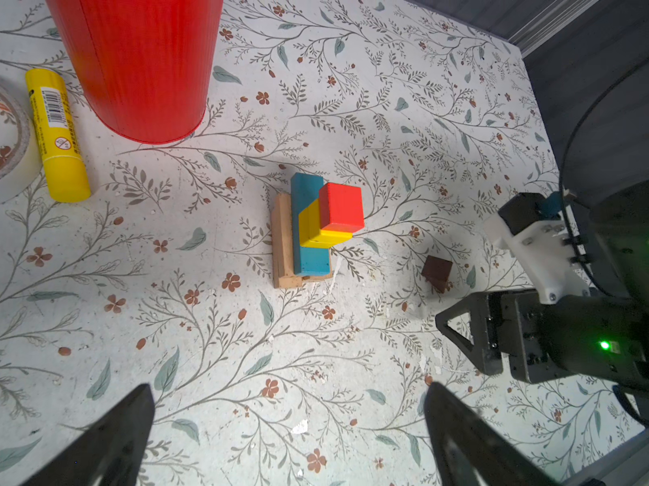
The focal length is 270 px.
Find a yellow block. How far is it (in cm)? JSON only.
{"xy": [314, 237], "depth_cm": 21.7}
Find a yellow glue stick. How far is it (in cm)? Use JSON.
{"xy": [65, 174], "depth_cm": 20.5}
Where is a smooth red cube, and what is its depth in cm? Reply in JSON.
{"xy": [338, 198], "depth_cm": 20.1}
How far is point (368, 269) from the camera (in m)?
0.316
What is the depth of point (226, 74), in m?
0.305
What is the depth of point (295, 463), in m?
0.240
